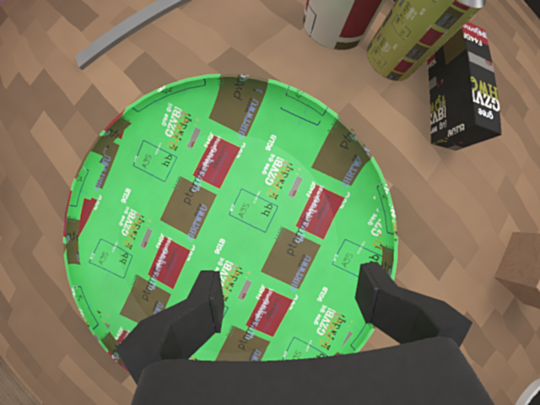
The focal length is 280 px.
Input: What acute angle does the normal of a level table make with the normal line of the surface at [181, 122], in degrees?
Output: 26 degrees
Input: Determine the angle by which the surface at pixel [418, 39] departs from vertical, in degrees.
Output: 0 degrees
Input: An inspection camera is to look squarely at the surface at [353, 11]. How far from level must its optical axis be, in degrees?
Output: 0 degrees
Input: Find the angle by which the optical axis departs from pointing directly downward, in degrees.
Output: 3 degrees
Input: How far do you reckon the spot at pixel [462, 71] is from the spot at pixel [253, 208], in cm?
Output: 22.2 centimetres
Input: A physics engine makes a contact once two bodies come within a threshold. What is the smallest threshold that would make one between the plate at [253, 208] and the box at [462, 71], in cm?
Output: 8.3 centimetres
